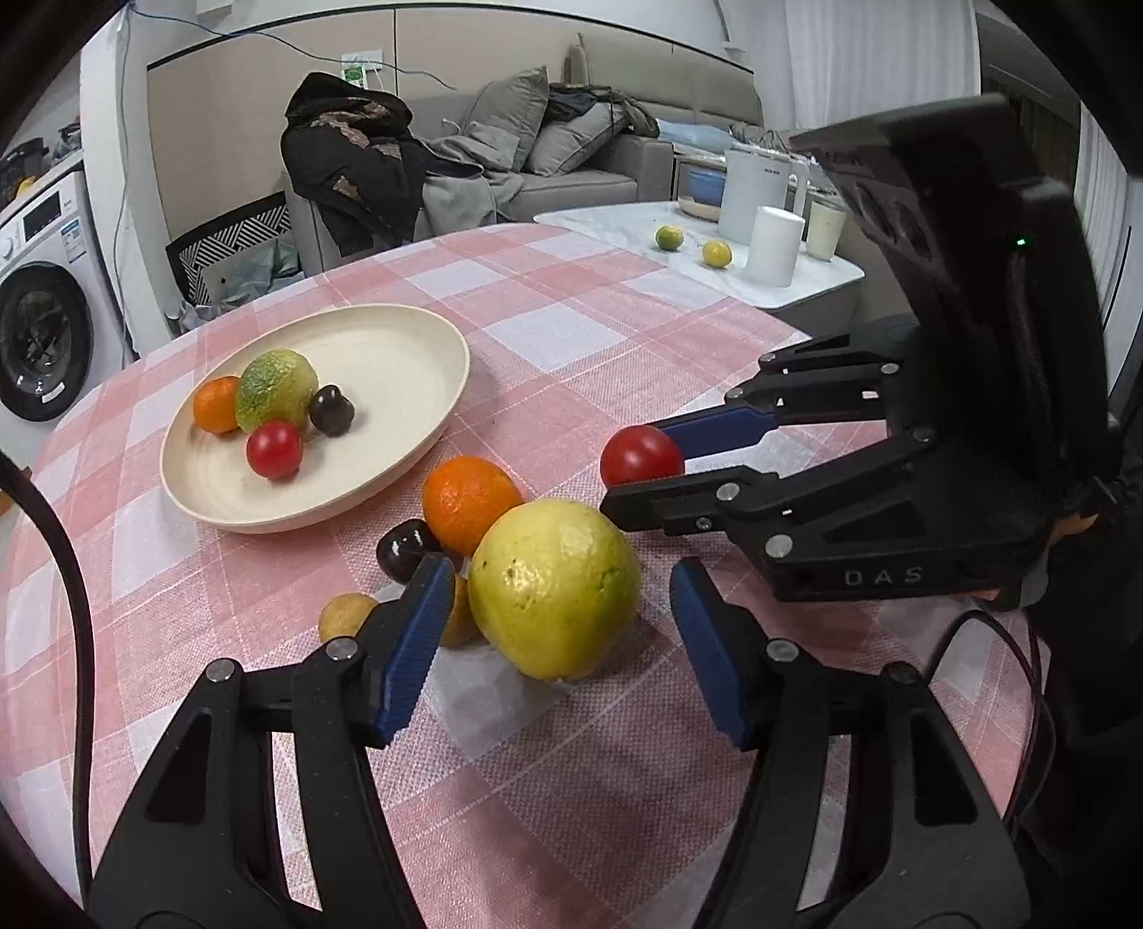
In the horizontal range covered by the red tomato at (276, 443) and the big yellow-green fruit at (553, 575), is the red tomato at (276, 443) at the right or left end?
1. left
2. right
1

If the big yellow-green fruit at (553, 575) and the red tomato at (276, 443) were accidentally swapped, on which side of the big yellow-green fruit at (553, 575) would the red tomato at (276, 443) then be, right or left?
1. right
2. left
1

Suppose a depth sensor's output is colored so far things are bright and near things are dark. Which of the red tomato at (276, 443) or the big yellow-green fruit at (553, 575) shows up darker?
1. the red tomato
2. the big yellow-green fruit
2

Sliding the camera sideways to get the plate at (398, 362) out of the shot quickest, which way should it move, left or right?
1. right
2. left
1

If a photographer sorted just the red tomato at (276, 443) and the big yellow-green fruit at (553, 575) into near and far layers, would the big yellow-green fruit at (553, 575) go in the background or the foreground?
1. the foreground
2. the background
1

